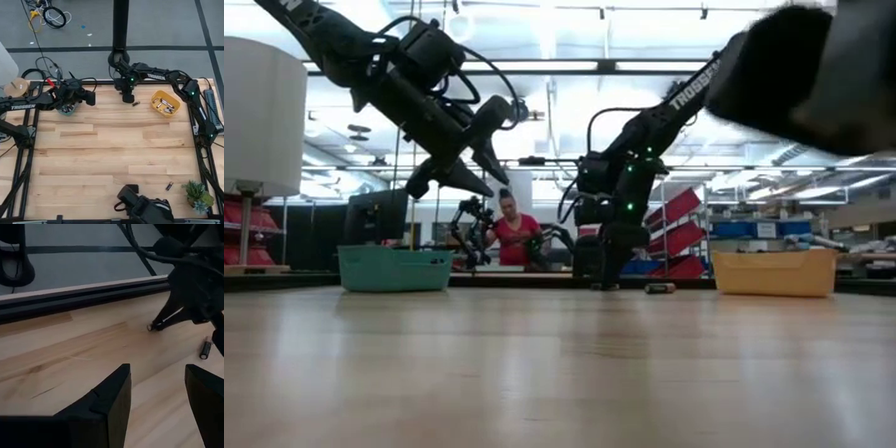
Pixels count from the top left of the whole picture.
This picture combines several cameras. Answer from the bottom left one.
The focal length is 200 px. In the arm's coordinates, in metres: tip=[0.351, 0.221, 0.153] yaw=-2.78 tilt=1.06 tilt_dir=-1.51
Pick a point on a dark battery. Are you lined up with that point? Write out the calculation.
Dark battery: at (205, 348)
Spot straight below the gripper: (85, 429)
Offset right in the picture ≈ 0.181 m
Offset up in the picture ≈ 0.142 m
Picture right, in the arm's axes = (cos(yaw), sin(yaw)) = (cos(-2.78), sin(-2.78)) = (-0.935, -0.354)
Picture up, in the arm's axes = (-sin(yaw), cos(yaw)) = (0.354, -0.935)
Move = offset right × picture right + offset up × picture up = 0.181 × (-0.935, -0.354) + 0.142 × (0.354, -0.935) = (-0.119, -0.197) m
Target = tip + move = (0.351, 0.221) + (-0.119, -0.197) = (0.232, 0.024) m
Length of the move = √((-0.119)² + (-0.197)²) = 0.230 m
Lined up (within 0.02 m)? 0.230 ≥ 0.02, so no
